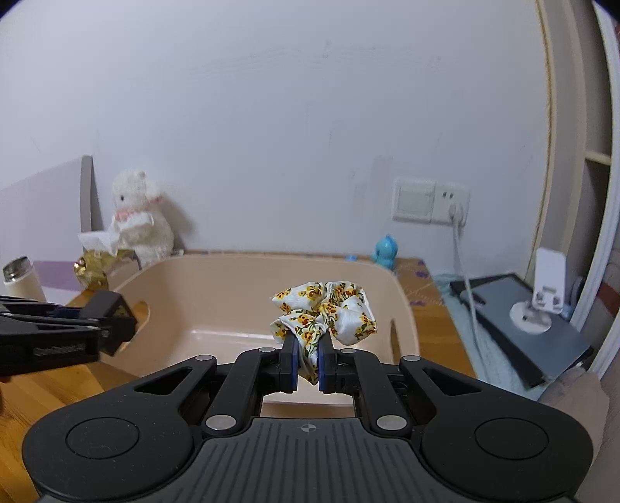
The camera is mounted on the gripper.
Query: Tell me which of the spot at pixel (370, 291) and the spot at pixel (364, 254) is more distant from the lens.
Result: The spot at pixel (364, 254).
Query: Kindly provide the distance between the spot at pixel (556, 257) and the spot at pixel (147, 112). Report lengths in millimetres.
Result: Approx. 923 millimeters.
Query: The spot at pixel (556, 257) or the spot at pixel (147, 112): which one is farther away from the camera?
Result: The spot at pixel (147, 112).
Query: Could you estimate how far the spot at pixel (479, 323) is from the camera? Report lengths in millimetres.
Result: Approx. 481 millimeters.
Query: What depth would a depth sensor at the camera report for the spot at pixel (511, 474)? Report lengths in millimetres.
Result: Approx. 34 millimeters.
Query: So how far away from us is the spot at pixel (422, 113) in this picture? Report lengths in millimetres.
Result: Approx. 495 millimeters.
Query: In three-dimensional space, how far apart are the spot at pixel (511, 474) and the spot at pixel (479, 323)? Report lengths in millimetres.
Result: Approx. 539 millimeters.
Query: Estimate, in the real 3D scene, the distance from the spot at pixel (422, 113) to the spot at pixel (364, 254). Report lengths in millimetres.
Result: Approx. 340 millimeters.
